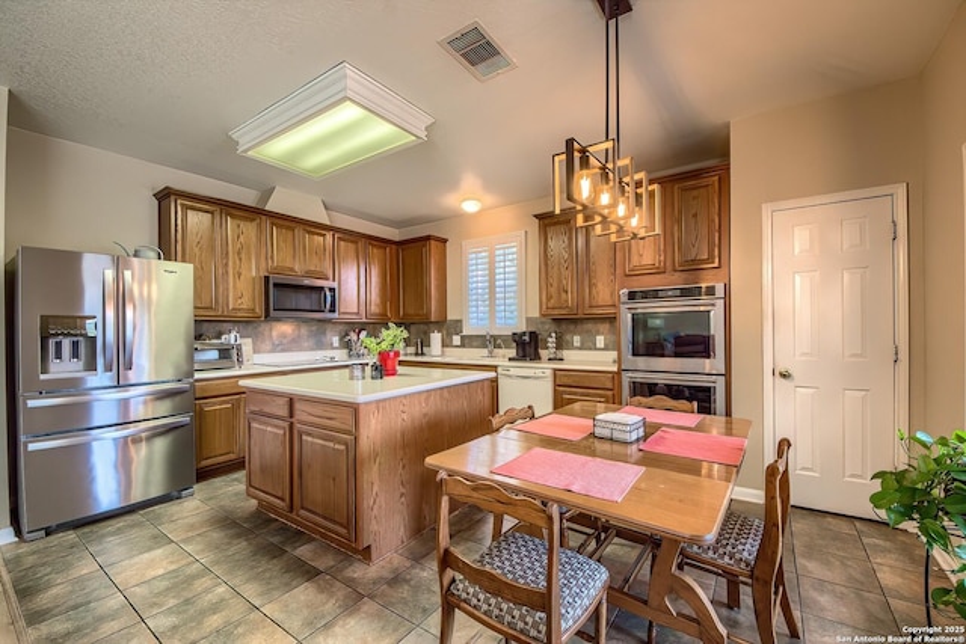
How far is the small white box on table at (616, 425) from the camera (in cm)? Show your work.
Edges: (593, 421), (645, 431)
True size ~ 24.1 cm
Size in the image = sqrt((645 - 593)**2 + (431 - 421)**2) = 53 px
Focal length ~ 400 px
Distance = focal length * true size / size in the image = 400 * 24.1 / 53 = 181.9 cm
